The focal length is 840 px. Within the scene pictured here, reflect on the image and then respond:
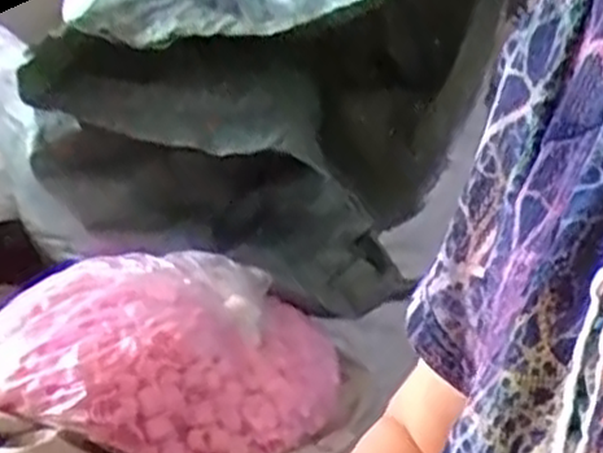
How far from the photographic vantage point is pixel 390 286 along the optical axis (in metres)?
0.818

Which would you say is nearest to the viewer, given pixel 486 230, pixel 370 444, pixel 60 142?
pixel 486 230

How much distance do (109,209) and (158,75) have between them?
0.209 m

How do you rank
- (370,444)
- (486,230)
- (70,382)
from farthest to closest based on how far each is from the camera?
1. (70,382)
2. (370,444)
3. (486,230)

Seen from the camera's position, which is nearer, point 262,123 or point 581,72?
point 581,72

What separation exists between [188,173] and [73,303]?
0.275 meters

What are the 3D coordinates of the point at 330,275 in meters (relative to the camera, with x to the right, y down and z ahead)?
(0.028, 0.049, 0.829)

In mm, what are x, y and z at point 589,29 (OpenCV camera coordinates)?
(91, -62, 262)

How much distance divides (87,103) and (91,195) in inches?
3.79

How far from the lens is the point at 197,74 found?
71.2 centimetres

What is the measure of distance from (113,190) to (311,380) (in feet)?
1.011

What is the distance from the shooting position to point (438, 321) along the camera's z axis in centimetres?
33.5

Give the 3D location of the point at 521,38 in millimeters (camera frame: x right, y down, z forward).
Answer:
(77, -66, 291)

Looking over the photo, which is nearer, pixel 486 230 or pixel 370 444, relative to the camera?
pixel 486 230

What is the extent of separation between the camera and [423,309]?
1.120 ft

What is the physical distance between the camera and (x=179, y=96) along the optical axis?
0.695 metres

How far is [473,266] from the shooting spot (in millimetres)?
319

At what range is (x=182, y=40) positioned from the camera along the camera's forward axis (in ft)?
2.331

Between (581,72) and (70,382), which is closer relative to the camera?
(581,72)

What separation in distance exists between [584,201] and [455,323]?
4.79 inches

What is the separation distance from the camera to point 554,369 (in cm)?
20.7

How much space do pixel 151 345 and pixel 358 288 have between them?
1.014 ft

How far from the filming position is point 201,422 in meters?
0.588
